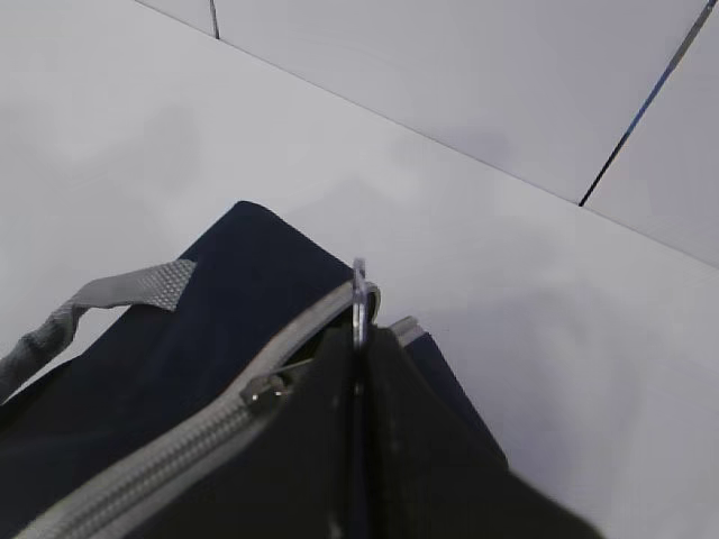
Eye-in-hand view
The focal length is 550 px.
For the log: distance between the spot at x=156, y=25 and the tiled wall at x=472, y=79 in centimeters? Answer: 34.7 centimetres
depth of the tiled wall at x=472, y=79
Report lengths in centimeters. Answer: 43.9 centimetres
How long would a straight line from the spot at x=671, y=444 to the spot at x=452, y=151 be in centimeters? Answer: 28.6 centimetres
How far is the spot at x=121, y=34 from where the picture was taken in centimeters? Answer: 56.8 centimetres
Camera distance of the spot at x=281, y=28 in centimeters? Answer: 51.6 centimetres
The spot at x=655, y=288 — depth in centimeters? Answer: 43.6 centimetres
Would you say the spot at x=338, y=357 is behind the spot at x=671, y=444, depth-wise, from the camera's view? Answer: No
Could you work out the distance between the spot at x=338, y=357 and the spot at x=121, y=34 in centimeters? Answer: 57.8 centimetres
